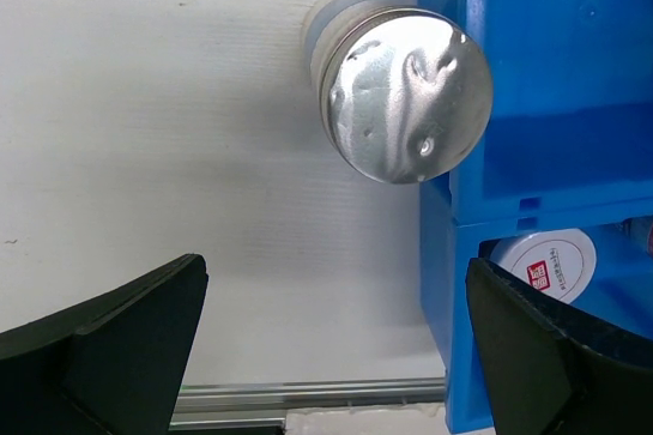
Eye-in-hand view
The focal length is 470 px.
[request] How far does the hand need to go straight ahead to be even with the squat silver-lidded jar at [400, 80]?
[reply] Roughly 51 mm ahead of the tips.
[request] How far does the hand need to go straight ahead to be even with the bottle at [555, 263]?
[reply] Roughly 63 mm ahead of the tips.
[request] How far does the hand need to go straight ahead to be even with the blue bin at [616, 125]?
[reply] Roughly 149 mm ahead of the tips.
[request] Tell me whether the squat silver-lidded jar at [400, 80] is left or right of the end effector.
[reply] I'd say right.
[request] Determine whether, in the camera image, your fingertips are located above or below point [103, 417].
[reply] The fingertips appear above point [103, 417] in the camera image.
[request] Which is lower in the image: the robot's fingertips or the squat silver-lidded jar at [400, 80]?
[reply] In the image, the robot's fingertips appear lower than the squat silver-lidded jar at [400, 80].
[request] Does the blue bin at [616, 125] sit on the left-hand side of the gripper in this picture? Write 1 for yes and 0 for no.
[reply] 0
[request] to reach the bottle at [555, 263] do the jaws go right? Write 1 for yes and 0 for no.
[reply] 1
